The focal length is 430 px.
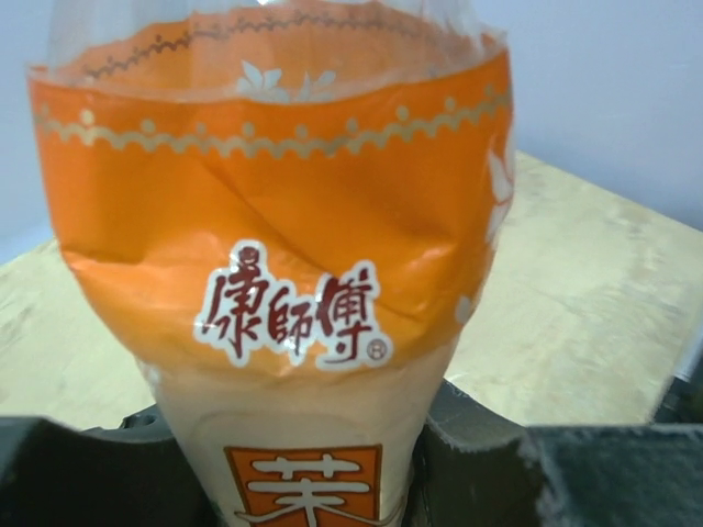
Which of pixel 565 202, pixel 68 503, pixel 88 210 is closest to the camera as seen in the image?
pixel 68 503

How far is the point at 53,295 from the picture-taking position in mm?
532

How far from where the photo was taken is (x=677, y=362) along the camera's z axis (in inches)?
17.32

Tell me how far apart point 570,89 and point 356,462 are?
65.4 cm

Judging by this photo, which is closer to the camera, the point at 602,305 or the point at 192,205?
the point at 192,205

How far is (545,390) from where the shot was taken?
0.428 meters

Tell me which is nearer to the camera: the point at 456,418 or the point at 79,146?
the point at 79,146

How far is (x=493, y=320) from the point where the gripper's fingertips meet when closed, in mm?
371

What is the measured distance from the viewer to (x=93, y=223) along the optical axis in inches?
2.04

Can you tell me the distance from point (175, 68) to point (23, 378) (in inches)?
21.83

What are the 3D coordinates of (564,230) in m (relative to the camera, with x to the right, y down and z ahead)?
(0.272, -0.049, 0.563)

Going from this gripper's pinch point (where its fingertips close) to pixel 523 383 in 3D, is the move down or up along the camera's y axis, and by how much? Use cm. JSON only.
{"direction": "down", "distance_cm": 9.4}

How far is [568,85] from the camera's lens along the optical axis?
0.580 metres

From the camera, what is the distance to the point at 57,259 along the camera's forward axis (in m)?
0.569

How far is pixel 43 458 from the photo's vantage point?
0.032 m

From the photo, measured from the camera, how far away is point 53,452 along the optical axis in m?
0.032

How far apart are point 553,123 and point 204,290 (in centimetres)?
68.4

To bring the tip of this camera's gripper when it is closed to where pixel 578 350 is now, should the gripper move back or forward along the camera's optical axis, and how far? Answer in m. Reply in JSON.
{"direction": "forward", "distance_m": 0.305}

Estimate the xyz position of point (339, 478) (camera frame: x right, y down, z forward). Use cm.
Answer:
(-0.3, 3.2, 6.4)

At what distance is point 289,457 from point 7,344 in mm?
588

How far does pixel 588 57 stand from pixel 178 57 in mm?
634

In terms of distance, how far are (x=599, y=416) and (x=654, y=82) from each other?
401 mm

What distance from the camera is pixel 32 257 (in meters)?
0.575

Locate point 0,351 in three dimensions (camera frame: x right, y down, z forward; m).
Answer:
(-0.409, 0.097, 0.483)

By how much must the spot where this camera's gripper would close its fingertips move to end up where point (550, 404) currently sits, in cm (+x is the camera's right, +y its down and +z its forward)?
(19.7, 11.1, 27.0)

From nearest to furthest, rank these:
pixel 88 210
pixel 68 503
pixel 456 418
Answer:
pixel 68 503
pixel 88 210
pixel 456 418

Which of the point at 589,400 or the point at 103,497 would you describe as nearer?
the point at 103,497
